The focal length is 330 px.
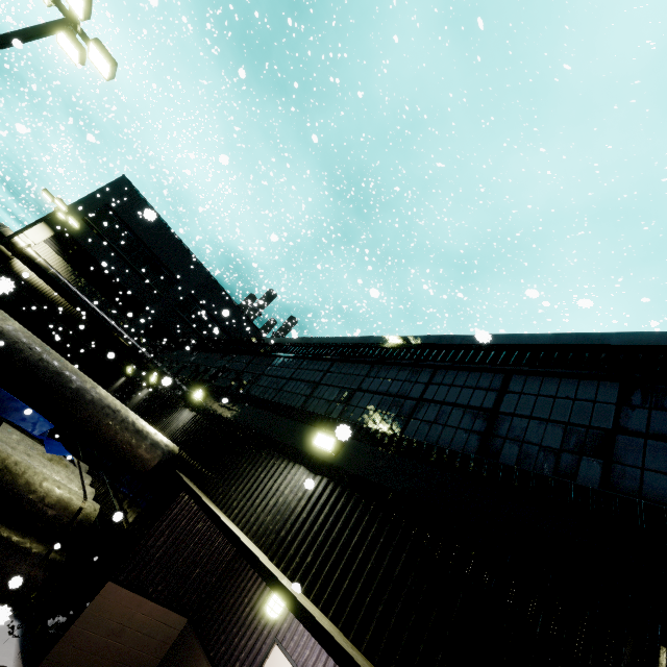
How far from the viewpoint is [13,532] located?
6.68 m

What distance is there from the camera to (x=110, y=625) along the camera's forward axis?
610cm

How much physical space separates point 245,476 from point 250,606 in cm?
261

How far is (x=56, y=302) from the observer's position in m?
21.7

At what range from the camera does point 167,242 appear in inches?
1024

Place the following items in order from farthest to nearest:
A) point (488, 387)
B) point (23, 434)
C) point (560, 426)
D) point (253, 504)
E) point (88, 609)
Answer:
point (23, 434) → point (88, 609) → point (253, 504) → point (488, 387) → point (560, 426)

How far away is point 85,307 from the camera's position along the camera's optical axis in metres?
21.5

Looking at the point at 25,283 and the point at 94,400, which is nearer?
the point at 94,400

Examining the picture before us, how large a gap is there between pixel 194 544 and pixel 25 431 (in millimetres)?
6560

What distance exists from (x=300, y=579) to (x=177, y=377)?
10.9 metres

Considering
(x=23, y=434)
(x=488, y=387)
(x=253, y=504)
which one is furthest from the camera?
(x=23, y=434)

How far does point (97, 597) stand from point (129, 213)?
25260 mm

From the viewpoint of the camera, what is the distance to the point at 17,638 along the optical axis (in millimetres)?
5961

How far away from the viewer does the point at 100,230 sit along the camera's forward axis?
23375 mm

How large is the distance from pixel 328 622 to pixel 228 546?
5079mm

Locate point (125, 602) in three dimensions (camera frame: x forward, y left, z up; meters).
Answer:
(6.25, 3.90, -5.05)

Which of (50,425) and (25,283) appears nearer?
(50,425)

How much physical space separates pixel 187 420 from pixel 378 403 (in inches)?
251

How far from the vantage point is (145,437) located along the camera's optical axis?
25.6ft

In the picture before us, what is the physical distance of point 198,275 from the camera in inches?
1075

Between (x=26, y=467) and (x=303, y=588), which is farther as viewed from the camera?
(x=26, y=467)

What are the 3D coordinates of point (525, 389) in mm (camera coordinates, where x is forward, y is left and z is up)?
(4453, -2568, -745)

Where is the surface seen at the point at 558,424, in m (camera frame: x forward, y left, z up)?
(3.88, -2.61, -1.06)
